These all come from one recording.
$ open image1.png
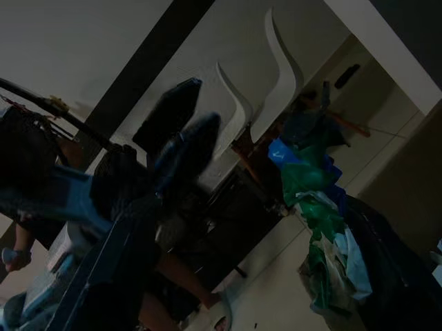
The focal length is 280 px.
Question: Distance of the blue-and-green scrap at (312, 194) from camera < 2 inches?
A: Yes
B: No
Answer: B

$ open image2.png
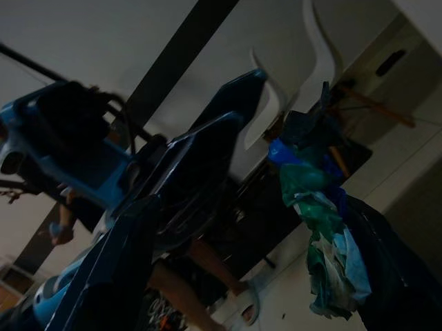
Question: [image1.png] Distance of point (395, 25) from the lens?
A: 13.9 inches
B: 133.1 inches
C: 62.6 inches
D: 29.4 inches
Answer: D

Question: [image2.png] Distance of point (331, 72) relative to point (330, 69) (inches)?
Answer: 0.5 inches

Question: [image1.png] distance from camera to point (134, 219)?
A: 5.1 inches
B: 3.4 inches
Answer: B

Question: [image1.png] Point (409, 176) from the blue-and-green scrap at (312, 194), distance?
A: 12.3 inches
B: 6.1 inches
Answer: A

